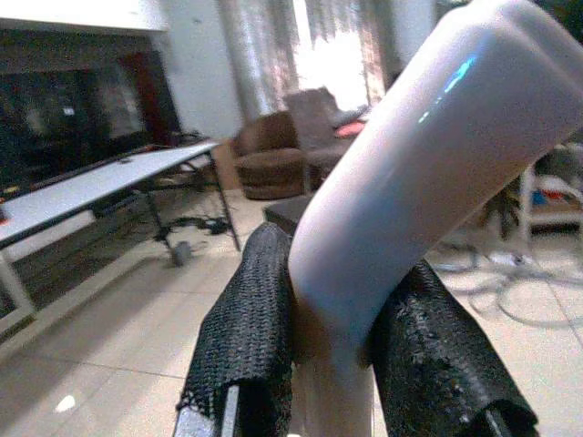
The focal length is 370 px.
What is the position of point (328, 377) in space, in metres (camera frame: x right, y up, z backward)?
(0.008, -0.035, -0.079)

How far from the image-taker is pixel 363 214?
0.207ft

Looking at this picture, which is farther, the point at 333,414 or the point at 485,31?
the point at 333,414

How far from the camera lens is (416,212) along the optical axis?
6.2 cm

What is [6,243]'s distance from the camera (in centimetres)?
101.7

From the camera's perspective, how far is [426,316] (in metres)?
0.06

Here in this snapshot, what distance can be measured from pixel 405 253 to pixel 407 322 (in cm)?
1.2

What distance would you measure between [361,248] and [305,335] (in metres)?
0.02

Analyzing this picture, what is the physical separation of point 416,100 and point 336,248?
2.9 centimetres

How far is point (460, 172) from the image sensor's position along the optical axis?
0.06 m

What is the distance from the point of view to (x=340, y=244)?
6.5cm

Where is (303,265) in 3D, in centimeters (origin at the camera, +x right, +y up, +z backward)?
(0.2, -1.0, -7.0)

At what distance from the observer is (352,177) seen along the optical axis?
65mm

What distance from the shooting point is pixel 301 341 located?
0.08m

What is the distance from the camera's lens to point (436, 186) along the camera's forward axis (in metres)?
0.06

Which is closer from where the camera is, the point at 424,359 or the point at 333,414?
the point at 424,359

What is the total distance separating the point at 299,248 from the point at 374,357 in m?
0.03

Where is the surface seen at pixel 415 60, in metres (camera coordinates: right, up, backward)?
(0.022, 0.027, -0.065)
